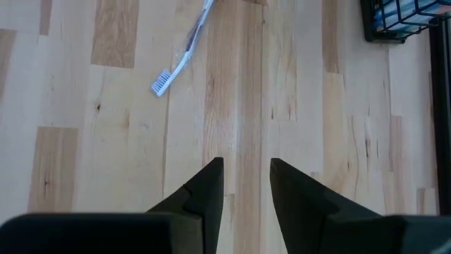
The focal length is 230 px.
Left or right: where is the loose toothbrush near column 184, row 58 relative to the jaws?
left
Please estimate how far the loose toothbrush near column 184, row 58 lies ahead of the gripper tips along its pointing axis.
about 7.9 inches
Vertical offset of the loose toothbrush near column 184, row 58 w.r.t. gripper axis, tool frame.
1.4 inches up
